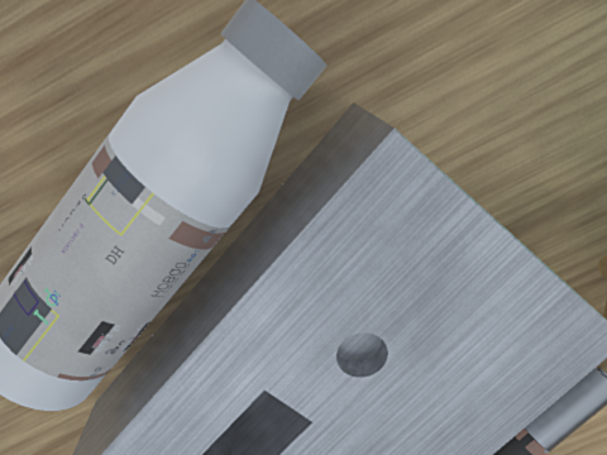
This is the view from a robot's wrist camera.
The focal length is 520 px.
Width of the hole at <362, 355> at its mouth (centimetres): 1.5 cm
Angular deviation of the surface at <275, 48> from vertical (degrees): 88°
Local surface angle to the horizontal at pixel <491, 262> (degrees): 0°
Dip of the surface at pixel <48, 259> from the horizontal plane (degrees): 40°
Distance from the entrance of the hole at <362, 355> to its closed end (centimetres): 0.8 cm
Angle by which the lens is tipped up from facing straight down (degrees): 20°
